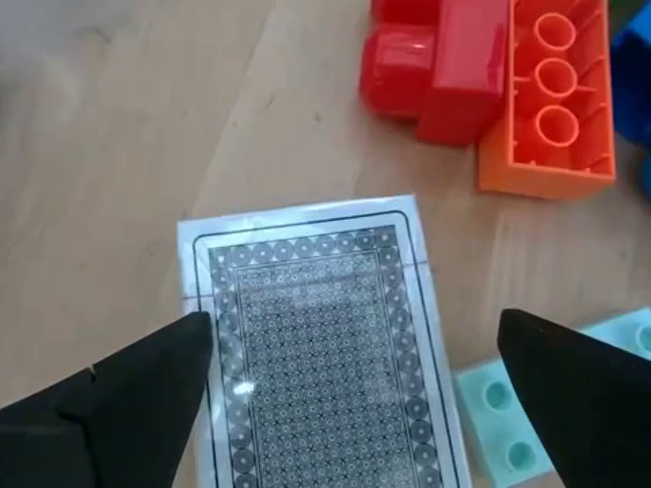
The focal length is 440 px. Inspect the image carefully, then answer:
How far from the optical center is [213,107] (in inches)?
5.35

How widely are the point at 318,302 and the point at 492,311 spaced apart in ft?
0.176

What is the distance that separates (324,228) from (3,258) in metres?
0.091

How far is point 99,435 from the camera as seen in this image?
6.0cm

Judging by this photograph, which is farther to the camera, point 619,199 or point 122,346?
point 619,199

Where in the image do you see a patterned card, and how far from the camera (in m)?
(315, 338), 0.107 m

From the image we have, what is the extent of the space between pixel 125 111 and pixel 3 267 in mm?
57

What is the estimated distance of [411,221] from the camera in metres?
0.115

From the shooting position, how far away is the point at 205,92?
137 millimetres

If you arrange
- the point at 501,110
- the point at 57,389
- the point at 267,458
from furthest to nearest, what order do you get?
the point at 501,110
the point at 267,458
the point at 57,389

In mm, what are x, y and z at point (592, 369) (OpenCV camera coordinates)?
(46, 21, 76)

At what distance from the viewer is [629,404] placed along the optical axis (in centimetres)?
6.8

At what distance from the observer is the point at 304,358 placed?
0.106m

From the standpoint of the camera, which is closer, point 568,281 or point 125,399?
point 125,399

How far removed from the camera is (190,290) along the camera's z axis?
109 millimetres

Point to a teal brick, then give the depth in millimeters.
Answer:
(498, 405), 112 millimeters

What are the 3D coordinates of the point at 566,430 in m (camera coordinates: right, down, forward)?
(0.045, 0.035, 0.082)

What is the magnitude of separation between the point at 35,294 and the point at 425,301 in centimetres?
10.6

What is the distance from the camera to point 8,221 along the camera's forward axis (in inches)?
4.82
